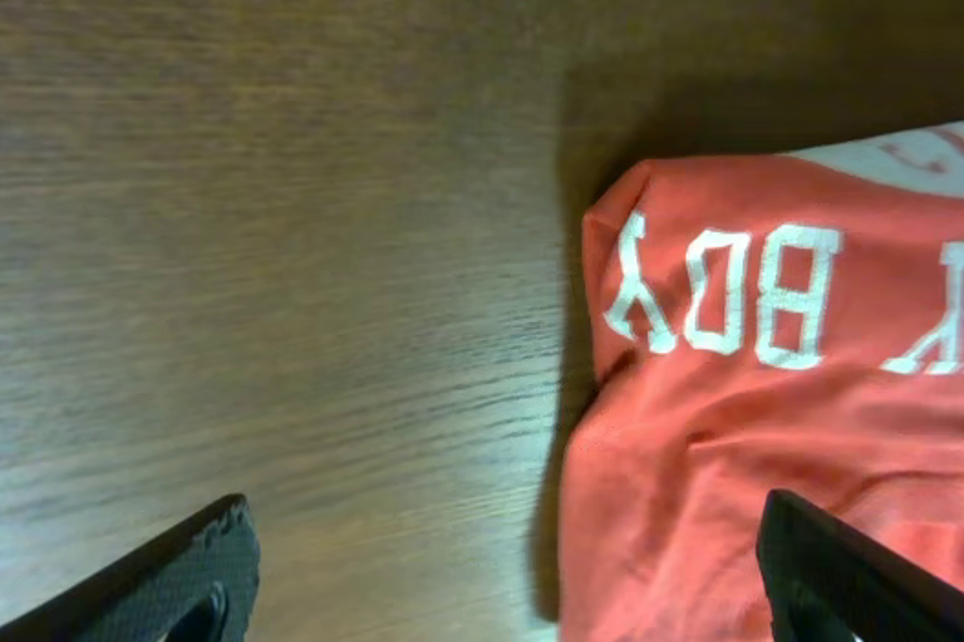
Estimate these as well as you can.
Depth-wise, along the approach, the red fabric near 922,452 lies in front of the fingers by 9 centimeters.
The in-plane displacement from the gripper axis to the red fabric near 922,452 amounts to 14 centimeters to the right and 6 centimeters down.
